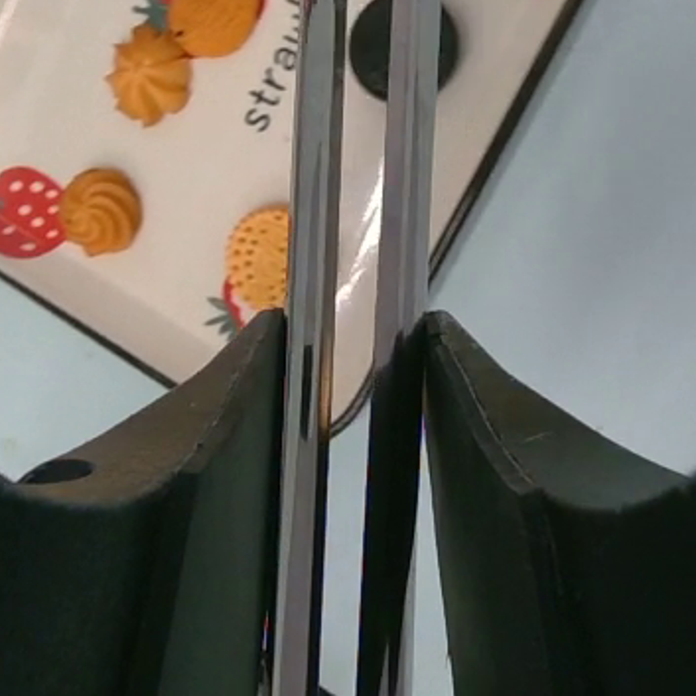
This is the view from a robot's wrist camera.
To make the orange swirl cookie located at (x=103, y=213) bump the black cookie located at (x=371, y=30) by a sideways shove, should the shove go leftward or rightward, as the camera sees it?
A) rightward
B) leftward
A
If the arm must approach the orange swirl cookie located at (x=103, y=213) from the side without crossing over the black cookie located at (x=371, y=30) in the image, should it come from the right or left?
A) left
B) right
A
